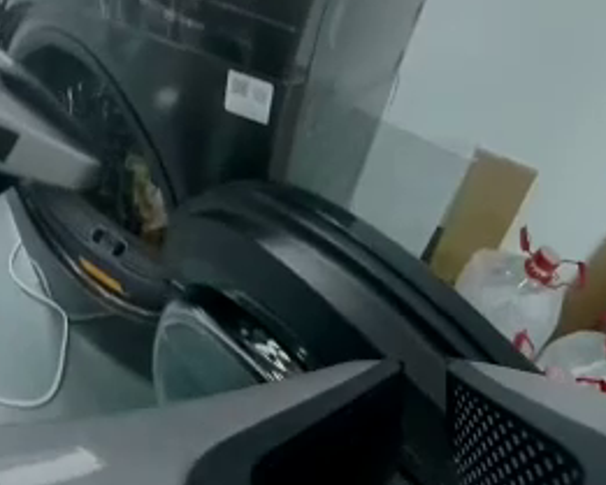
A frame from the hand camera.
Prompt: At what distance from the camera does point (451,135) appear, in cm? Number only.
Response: 88.4

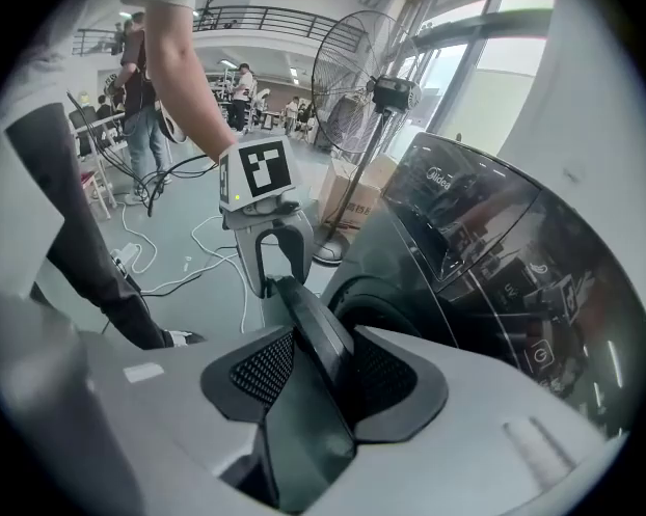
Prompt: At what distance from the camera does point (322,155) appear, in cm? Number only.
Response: 306.8

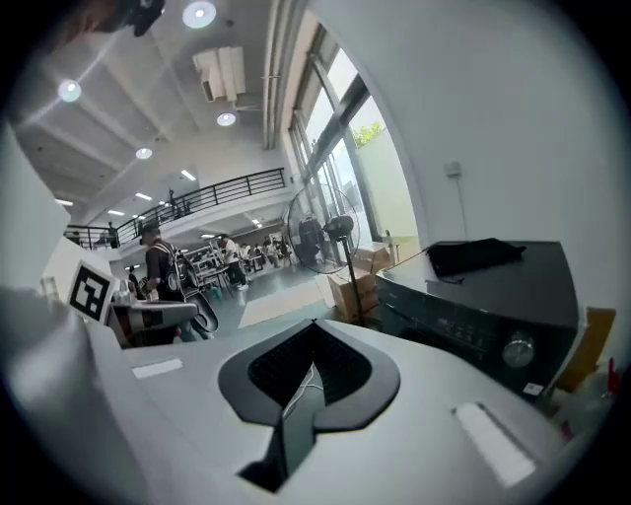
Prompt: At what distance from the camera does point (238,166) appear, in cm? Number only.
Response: 443.0

